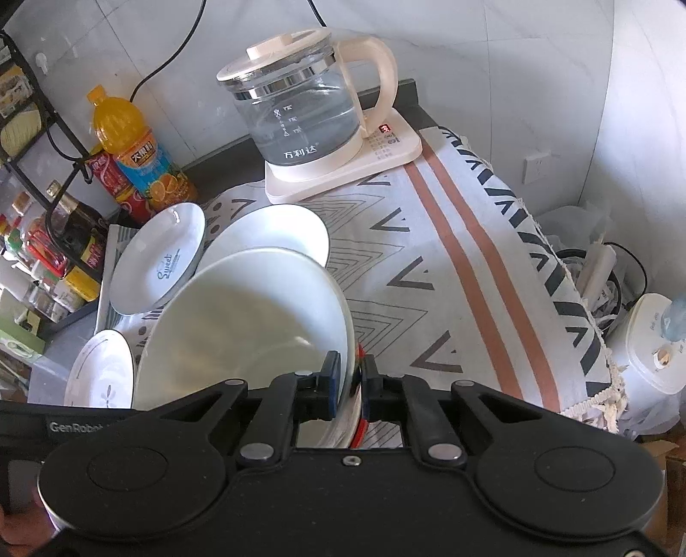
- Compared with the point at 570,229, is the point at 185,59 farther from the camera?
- No
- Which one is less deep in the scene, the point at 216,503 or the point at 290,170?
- The point at 216,503
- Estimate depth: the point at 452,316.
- 27.6 cm
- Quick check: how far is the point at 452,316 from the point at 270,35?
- 46.3 cm
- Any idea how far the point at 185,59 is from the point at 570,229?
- 96.3 cm
